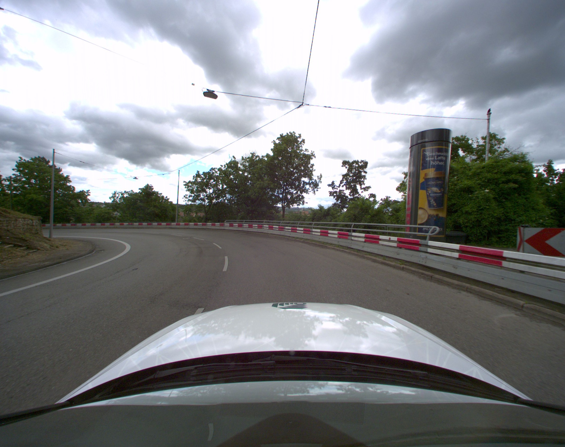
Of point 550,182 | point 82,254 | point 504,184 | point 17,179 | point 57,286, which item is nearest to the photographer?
point 57,286

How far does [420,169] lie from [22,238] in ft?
70.2

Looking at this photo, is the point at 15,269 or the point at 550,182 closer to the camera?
the point at 15,269

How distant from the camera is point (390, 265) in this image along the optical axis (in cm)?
649

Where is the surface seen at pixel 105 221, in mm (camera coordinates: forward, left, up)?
(38920, 33272, 106)

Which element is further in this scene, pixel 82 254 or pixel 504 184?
pixel 82 254

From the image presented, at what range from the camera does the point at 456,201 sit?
1184cm

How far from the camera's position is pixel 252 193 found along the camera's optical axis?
2703 cm

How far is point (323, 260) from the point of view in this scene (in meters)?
7.77

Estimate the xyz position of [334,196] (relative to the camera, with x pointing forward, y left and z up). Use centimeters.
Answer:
(2561, -588, 312)

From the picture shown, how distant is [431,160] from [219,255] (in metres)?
9.69

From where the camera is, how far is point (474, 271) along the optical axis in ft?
15.2

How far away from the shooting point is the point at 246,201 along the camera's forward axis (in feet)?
93.9

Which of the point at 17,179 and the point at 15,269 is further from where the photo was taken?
the point at 17,179

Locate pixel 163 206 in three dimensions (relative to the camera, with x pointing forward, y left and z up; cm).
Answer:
(4495, 2612, 329)

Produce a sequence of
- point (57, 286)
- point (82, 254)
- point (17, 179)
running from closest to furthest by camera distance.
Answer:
1. point (57, 286)
2. point (82, 254)
3. point (17, 179)

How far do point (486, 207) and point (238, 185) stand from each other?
85.1 ft

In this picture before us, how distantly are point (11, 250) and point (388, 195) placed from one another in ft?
102

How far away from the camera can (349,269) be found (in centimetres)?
628

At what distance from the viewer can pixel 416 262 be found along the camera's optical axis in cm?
636

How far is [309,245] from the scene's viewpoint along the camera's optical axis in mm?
12120

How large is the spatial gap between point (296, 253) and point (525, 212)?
474 inches

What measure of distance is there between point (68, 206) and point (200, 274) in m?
57.4
